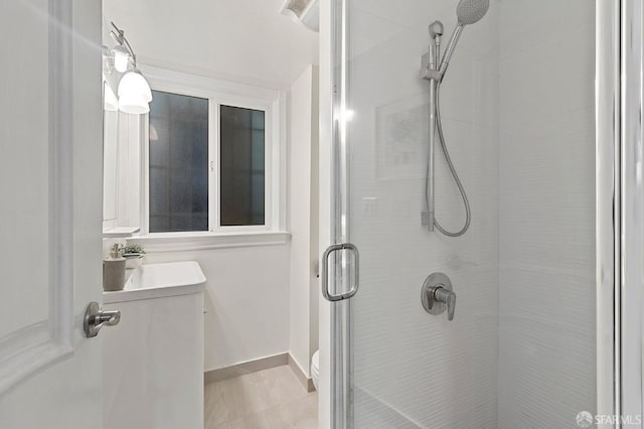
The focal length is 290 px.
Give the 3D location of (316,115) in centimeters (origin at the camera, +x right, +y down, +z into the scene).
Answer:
(-4, -67, 194)

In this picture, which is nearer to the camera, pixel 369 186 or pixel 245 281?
pixel 369 186

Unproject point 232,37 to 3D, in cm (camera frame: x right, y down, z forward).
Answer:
(-48, -96, 157)

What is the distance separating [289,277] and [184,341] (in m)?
1.02

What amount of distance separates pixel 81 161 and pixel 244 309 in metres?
1.71

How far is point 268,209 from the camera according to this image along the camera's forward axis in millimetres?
2320

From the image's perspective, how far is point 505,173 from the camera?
97 cm

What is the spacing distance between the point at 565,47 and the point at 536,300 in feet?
2.38

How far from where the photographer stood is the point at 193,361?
1.32 meters

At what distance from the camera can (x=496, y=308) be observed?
1015mm

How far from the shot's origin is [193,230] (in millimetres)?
2092

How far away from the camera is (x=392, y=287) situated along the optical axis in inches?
40.6

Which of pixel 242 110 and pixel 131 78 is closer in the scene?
pixel 131 78

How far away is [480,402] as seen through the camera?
106 centimetres

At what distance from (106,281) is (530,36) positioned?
176 centimetres

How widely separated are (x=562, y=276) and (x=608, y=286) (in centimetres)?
34

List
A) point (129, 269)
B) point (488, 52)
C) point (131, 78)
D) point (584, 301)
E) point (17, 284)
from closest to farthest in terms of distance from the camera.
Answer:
point (17, 284) → point (584, 301) → point (488, 52) → point (131, 78) → point (129, 269)

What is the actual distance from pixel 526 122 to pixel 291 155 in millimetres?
1630

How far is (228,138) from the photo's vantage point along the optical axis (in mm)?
2203

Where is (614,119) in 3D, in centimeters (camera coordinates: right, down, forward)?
(51, -17, 51)

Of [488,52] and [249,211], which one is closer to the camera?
[488,52]

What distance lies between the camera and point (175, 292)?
128 centimetres

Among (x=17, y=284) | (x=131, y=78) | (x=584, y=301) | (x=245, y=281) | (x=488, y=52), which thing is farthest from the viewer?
(x=245, y=281)
